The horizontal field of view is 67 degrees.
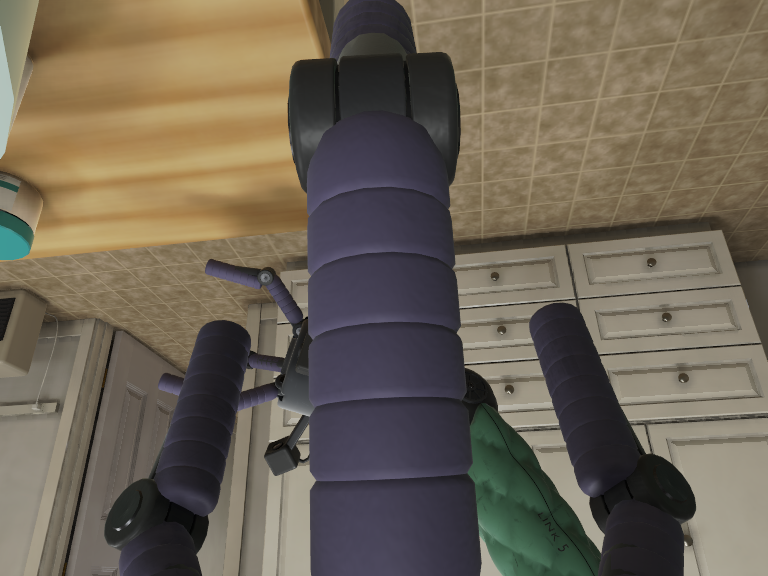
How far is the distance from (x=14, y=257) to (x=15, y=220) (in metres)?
0.046

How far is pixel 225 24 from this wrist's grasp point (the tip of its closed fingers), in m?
0.285

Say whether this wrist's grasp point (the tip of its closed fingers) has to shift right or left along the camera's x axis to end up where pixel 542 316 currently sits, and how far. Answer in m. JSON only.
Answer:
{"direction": "right", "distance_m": 0.040}

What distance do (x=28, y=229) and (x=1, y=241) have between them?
0.072 feet

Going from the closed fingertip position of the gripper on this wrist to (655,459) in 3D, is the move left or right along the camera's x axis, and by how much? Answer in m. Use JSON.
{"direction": "right", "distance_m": 0.055}

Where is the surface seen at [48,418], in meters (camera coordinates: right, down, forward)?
(-1.449, 0.564, 2.488)

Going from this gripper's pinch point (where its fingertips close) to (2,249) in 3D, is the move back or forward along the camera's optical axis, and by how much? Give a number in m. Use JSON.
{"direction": "forward", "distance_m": 0.344}

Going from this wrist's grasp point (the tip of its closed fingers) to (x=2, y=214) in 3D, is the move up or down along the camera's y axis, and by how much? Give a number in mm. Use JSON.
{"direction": "up", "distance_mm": 52}

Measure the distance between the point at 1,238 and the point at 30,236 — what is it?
0.020m

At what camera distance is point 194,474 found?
0.117 metres

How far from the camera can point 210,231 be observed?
21.73 inches

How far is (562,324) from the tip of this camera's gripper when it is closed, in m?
0.047

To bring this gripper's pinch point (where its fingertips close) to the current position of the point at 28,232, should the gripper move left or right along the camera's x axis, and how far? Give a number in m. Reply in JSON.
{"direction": "left", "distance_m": 0.291}

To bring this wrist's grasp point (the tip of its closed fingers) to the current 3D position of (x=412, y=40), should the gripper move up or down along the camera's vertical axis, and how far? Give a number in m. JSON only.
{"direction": "up", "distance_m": 0.033}

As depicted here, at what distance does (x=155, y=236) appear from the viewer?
1.829 feet

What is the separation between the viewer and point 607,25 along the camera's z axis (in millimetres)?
1338

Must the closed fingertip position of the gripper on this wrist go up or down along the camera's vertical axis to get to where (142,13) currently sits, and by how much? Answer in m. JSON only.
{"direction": "up", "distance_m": 0.158}

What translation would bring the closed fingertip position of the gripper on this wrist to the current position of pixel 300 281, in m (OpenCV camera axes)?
(-0.309, -0.019, 1.999)

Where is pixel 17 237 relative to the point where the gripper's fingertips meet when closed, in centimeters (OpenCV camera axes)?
(-29.4, -3.5, 32.9)

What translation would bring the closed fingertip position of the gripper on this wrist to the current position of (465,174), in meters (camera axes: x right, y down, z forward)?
(0.256, -0.351, 1.677)
